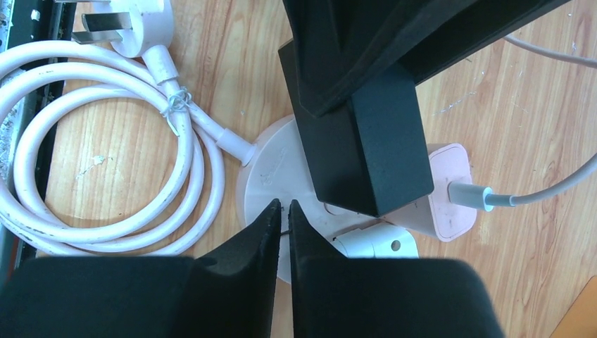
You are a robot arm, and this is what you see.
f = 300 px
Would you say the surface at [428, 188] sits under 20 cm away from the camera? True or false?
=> True
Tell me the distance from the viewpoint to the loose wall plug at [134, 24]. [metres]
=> 0.12 m
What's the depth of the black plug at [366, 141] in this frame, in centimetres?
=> 10 cm
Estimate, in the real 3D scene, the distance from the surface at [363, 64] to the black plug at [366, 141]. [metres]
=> 0.03 m
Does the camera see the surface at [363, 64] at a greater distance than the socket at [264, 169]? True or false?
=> False
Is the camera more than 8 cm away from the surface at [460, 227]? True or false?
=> True
